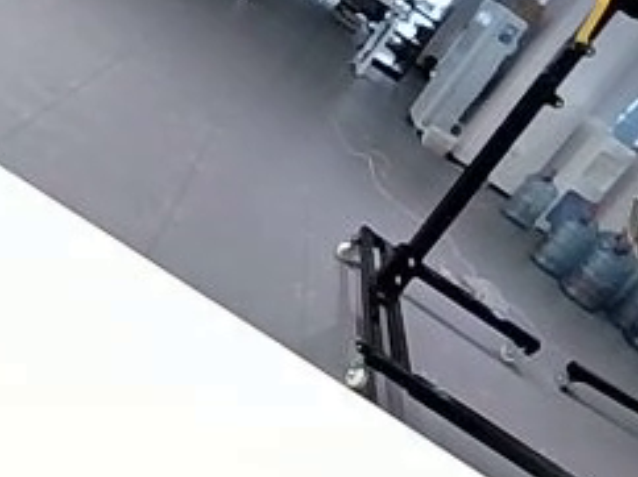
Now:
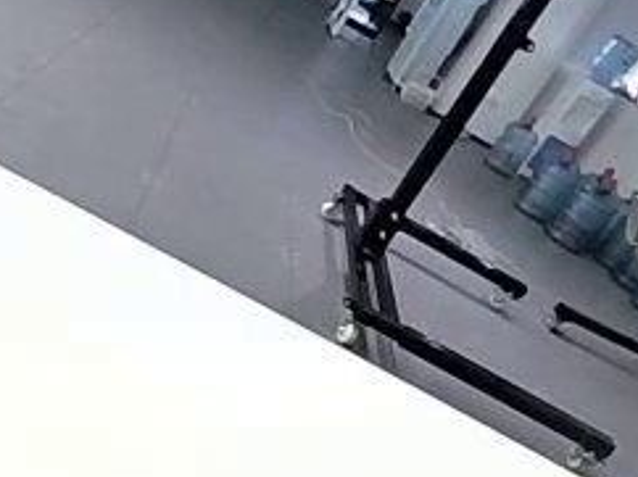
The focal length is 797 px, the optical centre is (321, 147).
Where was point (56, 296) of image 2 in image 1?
[110, 338]
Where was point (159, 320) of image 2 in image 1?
[204, 367]
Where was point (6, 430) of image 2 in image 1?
[65, 471]
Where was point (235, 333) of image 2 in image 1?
[274, 384]
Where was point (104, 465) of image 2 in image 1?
out of view
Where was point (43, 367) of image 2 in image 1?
[98, 409]
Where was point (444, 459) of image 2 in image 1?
out of view
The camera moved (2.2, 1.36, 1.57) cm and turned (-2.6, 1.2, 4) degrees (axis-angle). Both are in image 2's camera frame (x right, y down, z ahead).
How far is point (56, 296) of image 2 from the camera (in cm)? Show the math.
Same point in image 1: (110, 338)
Lens distortion: small
Corrected for the turn = (110, 338) rotated by (2.6, -1.2, -4) degrees = (107, 316)
Disparity in x = 107 − 56 = 51 px
Pixels from centre = 107 − 321 = -214 px
Depth = (focal length × move right − pixels from centre × move ahead) / disparity = (797 × 2.2 − (-214) × 1.57) / 51 = (1753.4 − (-335.98)) / 51 = 2089.38 / 51 = 41.0 cm
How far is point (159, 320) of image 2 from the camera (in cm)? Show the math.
Same point in image 1: (204, 367)
Lens distortion: small
Corrected for the turn = (204, 367) rotated by (2.6, -1.2, -4) degrees = (203, 337)
Disparity in x = 203 − 159 = 44 px
Pixels from centre = 203 − 321 = -118 px
Depth = (focal length × move right − pixels from centre × move ahead) / disparity = (797 × 2.2 − (-118) × 1.57) / 44 = (1753.4 − (-185.26)) / 44 = 1938.66 / 44 = 44.1 cm
